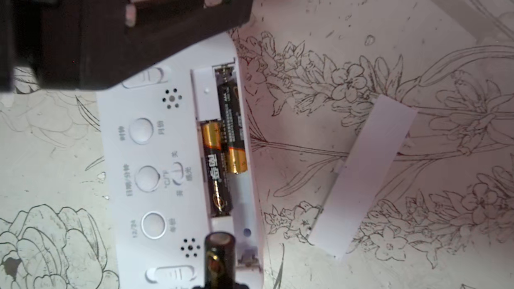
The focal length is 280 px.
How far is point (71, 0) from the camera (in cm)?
6.6
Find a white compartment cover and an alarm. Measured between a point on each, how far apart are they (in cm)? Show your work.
White compartment cover: pixel (366, 174), depth ≈ 17.2 cm
Alarm: pixel (171, 140), depth ≈ 14.1 cm
Difference in the image plane ≈ 11.6 cm
Depth difference = 17.2 - 14.1 = 3.1 cm
Straight-line distance = sqrt(difference in the image plane^2 + depth difference^2) = sqrt(11.6^2 + 3.1^2) = 12.0 cm
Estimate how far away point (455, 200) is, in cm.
16.8
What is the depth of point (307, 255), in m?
0.179
